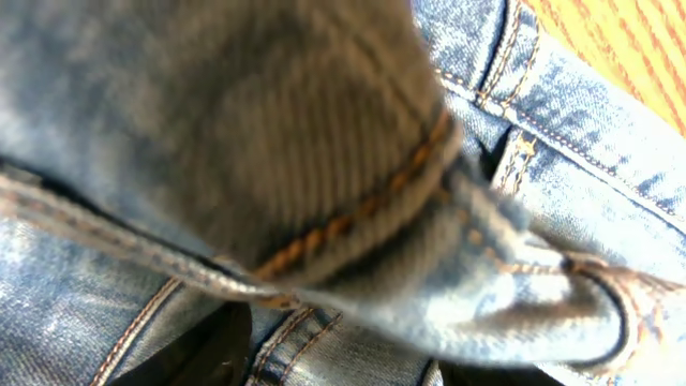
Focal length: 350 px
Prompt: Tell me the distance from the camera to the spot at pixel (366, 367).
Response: 0.097 metres

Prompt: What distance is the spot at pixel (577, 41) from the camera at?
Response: 0.108 metres

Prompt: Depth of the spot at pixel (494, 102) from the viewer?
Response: 0.098 metres

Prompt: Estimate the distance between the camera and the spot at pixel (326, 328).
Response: 0.097 metres

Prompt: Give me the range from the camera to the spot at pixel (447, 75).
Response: 0.096 metres

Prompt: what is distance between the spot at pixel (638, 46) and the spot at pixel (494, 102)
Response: 0.061 metres

